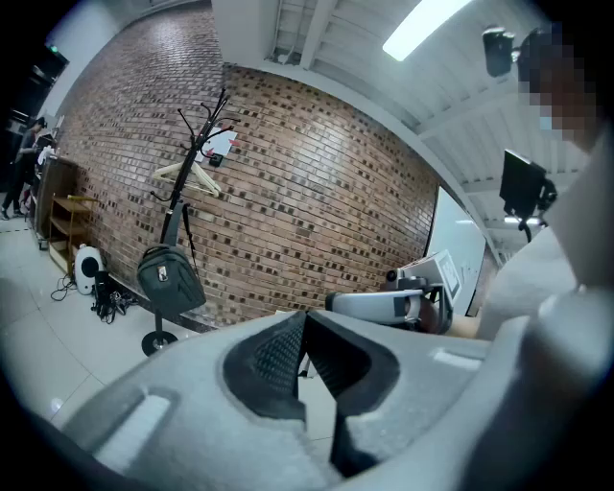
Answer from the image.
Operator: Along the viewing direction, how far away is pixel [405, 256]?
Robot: Approximately 141.0 cm.
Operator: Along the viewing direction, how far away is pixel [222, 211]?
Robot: Approximately 95.5 cm.
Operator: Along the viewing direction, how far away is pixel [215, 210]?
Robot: Approximately 94.2 cm.
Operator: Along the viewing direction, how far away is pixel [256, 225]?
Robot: Approximately 102.6 cm.
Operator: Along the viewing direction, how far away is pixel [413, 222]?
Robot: Approximately 139.6 cm.
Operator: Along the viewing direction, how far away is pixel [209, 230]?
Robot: Approximately 94.8 cm.
